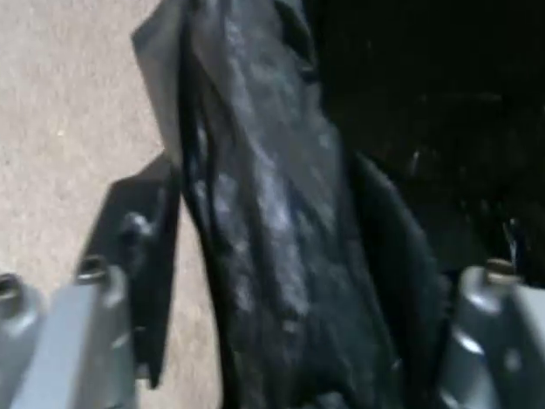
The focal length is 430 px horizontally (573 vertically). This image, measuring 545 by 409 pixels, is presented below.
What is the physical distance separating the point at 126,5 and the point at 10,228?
0.17 meters

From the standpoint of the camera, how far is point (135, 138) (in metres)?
0.33

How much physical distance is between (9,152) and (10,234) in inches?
1.95

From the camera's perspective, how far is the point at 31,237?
0.30m

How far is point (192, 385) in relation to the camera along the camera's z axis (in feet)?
0.97

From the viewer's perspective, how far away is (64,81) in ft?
1.07

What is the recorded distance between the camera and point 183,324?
0.31 metres

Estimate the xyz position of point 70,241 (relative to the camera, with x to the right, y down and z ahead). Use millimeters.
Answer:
(-149, 21, 301)

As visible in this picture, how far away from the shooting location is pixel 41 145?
313 mm

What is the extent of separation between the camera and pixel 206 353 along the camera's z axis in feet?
1.00

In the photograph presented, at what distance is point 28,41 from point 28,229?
0.12 metres

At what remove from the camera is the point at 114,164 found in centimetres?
31.9

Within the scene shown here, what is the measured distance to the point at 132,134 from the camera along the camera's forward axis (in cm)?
32.7

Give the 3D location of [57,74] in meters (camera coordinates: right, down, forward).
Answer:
(-0.174, -0.079, 0.328)

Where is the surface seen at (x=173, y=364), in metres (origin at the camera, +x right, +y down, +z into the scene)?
(-0.070, 0.085, 0.299)
